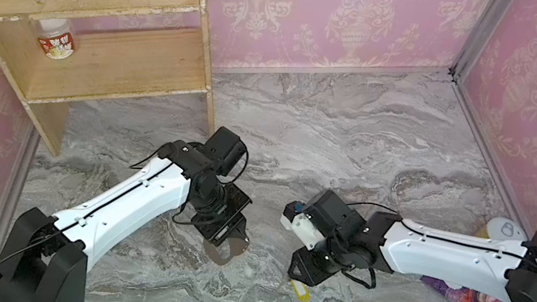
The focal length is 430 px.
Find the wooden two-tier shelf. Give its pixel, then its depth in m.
(103, 65), 0.955 m
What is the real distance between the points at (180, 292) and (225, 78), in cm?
59.5
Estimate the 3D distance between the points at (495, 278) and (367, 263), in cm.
18.4
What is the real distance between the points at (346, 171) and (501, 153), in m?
0.42
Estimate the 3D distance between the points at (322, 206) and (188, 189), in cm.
23.6
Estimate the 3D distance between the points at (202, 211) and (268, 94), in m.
0.55
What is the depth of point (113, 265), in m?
0.88
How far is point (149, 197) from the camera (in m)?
0.53
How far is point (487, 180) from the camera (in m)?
1.00
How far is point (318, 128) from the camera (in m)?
1.10
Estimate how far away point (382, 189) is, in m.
0.99
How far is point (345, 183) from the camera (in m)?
1.00
